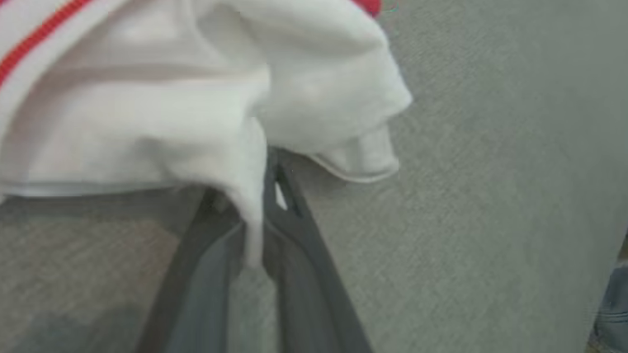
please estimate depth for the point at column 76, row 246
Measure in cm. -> 9.4
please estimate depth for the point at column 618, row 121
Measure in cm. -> 30.7
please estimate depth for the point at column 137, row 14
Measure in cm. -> 7.4
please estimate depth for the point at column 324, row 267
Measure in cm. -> 7.4
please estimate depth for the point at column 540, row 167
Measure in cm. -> 22.7
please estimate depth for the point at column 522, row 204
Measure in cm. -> 20.8
